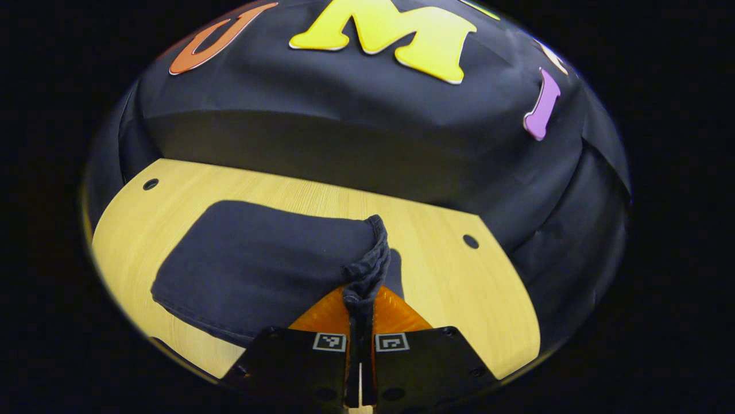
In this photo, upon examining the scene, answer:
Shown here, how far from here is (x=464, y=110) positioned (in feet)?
0.98

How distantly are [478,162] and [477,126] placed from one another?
10.7 centimetres

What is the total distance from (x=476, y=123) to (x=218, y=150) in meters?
0.62

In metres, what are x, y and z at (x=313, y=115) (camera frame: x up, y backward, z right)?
(0.211, -0.308, -0.103)

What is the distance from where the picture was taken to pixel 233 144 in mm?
323

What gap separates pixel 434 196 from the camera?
0.47m

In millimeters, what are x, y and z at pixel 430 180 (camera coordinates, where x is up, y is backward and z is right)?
(83, -437, 163)

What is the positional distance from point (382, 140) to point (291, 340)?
15.33 inches

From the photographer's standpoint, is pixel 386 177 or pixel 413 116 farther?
pixel 386 177

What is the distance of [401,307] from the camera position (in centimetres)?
10.1

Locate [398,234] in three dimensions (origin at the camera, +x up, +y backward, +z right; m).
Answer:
(-0.054, -0.340, 0.062)

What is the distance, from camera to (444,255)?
12.78 inches

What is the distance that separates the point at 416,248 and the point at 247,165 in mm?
433

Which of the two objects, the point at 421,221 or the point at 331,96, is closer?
the point at 331,96

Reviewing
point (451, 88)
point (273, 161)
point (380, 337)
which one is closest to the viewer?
point (380, 337)

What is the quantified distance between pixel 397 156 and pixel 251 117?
13.34 inches

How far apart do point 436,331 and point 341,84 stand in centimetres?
39.7

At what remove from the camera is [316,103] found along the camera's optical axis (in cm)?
29.1

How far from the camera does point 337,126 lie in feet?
1.09

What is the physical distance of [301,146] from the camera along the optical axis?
1.171 feet

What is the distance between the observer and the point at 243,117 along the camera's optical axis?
0.917ft

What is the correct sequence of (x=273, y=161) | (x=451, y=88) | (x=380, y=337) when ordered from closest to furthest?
(x=380, y=337) < (x=451, y=88) < (x=273, y=161)
